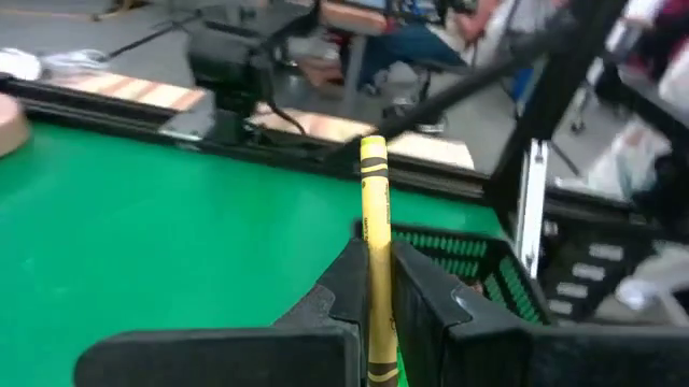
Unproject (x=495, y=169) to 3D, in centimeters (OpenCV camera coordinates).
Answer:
(18.6, -3.5, 43.8)

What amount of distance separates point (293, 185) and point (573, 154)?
2.281 m

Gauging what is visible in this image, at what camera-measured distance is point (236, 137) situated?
43.3 centimetres

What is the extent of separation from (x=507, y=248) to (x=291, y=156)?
0.271m

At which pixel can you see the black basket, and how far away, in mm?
(473, 261), 335 mm

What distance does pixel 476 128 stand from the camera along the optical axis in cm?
231.9

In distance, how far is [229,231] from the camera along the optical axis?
34.6 centimetres

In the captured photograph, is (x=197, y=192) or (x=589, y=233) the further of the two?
(x=589, y=233)

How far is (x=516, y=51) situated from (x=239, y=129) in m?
0.321

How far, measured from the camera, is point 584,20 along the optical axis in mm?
321

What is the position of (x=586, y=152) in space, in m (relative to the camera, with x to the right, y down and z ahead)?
(1.531, -0.290, 2.217)

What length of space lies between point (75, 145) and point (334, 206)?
31.5cm

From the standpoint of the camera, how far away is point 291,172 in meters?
0.447

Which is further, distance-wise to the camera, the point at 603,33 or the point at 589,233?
the point at 589,233

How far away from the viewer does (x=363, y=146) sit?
11.3 cm

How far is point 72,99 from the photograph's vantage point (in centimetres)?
45.6

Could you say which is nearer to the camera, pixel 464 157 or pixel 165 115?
pixel 165 115

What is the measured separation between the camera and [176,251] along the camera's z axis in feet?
1.031

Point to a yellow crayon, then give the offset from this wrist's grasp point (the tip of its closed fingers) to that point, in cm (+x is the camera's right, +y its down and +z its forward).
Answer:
(375, 253), offset (-0.2, -0.3, -1.1)
